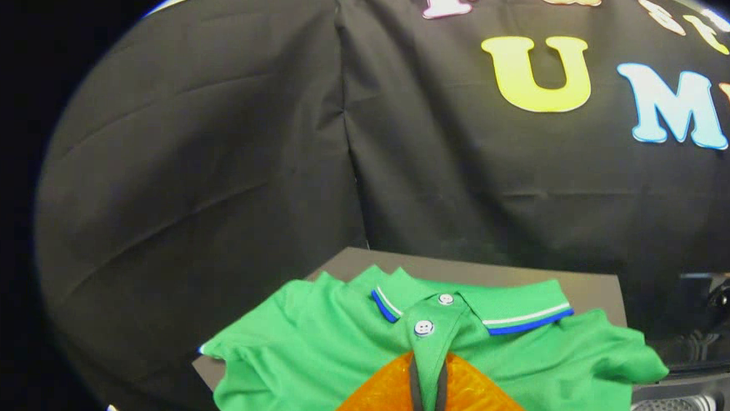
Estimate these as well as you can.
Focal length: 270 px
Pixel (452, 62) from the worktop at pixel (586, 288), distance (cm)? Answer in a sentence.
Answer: They're about 81.5 cm apart.
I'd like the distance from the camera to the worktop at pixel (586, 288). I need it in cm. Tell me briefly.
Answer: About 20.2 cm from the camera.
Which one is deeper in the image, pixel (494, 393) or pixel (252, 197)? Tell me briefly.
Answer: pixel (252, 197)
